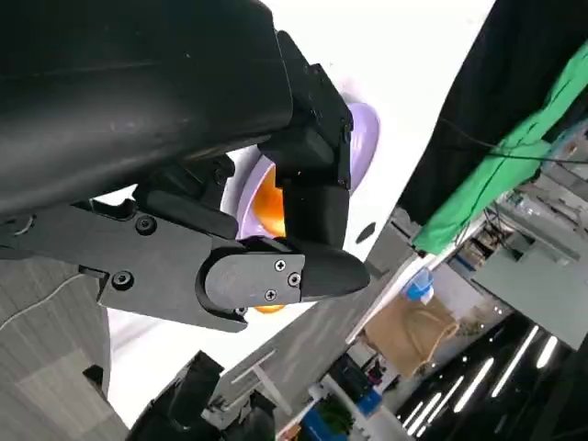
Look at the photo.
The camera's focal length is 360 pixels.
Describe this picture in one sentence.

A black robot gripper reaches over a white table toward a light purple dish with something orange in it, with a tilted view of a cluttered room with a green cloth and ceiling lights behind.

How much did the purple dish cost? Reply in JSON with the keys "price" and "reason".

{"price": null, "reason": "The photo doesn't show what the dish cost, so I can't tell."}

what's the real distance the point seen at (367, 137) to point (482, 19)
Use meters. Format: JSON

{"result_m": 0.238}

